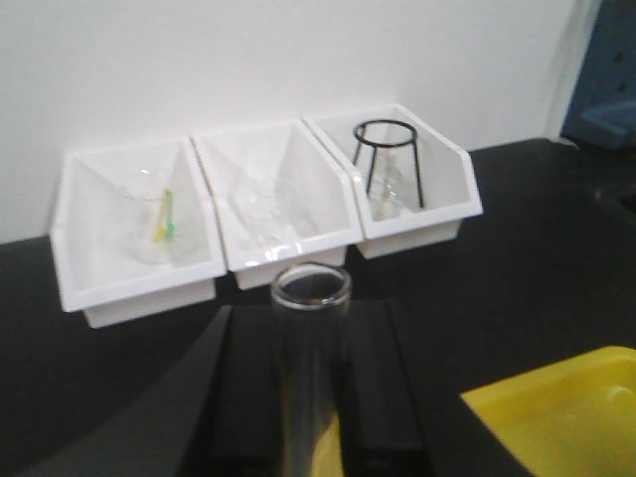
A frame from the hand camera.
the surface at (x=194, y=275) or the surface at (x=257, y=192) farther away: The surface at (x=257, y=192)
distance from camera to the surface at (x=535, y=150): 864 millimeters
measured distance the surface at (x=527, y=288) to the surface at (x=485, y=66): 384 millimeters
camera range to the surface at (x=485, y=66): 781 millimeters
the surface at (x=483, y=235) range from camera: 663 millimeters
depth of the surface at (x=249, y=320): 104 millimeters
